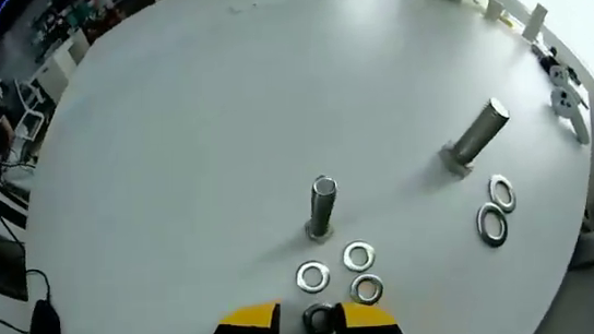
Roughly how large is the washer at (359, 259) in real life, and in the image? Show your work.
Real span ≈ 1.8 cm
Endpoints: (359, 241), (359, 271)
Span in the image = 271 - 241 = 30 px
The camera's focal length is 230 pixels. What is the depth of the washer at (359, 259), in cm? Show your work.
Distance = focal length · real span / span in the image = 230 · 1.8 / 30 = 13.8 cm
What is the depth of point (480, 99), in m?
0.20
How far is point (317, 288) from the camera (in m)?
0.13
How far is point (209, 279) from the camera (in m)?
0.13
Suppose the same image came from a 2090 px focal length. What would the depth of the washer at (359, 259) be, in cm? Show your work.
Distance = focal length · real span / span in the image = 2090 · 1.8 / 30 = 125.4 cm
